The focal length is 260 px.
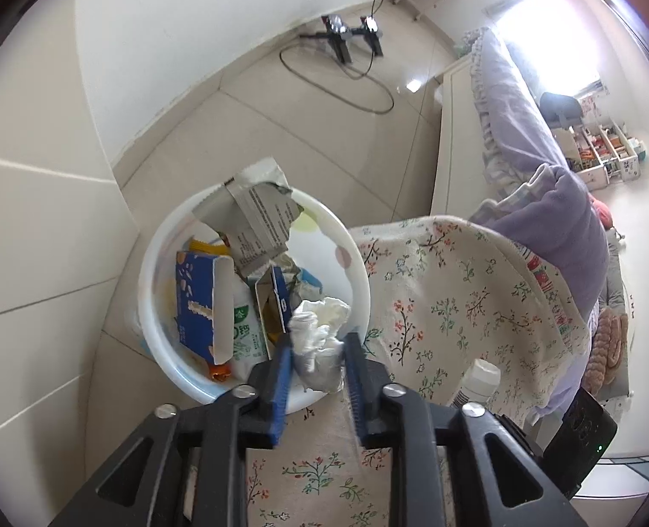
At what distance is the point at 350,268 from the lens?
22.9cm

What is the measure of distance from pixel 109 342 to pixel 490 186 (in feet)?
2.523

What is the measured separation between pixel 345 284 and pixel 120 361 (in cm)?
41.7

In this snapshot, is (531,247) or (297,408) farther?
(531,247)

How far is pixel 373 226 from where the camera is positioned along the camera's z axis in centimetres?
33.7

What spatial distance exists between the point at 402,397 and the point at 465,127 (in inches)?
38.17

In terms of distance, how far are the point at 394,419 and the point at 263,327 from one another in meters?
0.168

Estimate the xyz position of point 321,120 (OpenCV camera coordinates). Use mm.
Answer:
(-6, -396, 649)

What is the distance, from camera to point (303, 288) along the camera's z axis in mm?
232

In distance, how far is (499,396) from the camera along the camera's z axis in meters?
0.336

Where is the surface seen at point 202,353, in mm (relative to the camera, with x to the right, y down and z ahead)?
(-103, 75, 194)

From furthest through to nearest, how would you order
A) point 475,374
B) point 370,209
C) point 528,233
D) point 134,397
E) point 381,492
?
1. point 370,209
2. point 134,397
3. point 528,233
4. point 381,492
5. point 475,374

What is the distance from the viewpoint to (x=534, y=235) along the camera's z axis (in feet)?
0.832

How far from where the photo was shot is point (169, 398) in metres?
0.363

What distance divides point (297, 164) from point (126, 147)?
0.383 m

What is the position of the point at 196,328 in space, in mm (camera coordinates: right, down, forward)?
(-106, 53, 195)

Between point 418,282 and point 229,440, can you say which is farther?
point 418,282

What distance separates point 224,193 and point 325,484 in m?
0.252

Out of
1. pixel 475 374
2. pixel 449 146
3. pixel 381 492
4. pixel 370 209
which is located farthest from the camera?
pixel 449 146

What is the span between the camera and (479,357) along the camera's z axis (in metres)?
0.303

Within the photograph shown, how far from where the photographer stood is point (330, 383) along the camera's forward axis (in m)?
0.119

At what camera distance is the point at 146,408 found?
33.5 centimetres

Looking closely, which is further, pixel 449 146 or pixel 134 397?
pixel 449 146
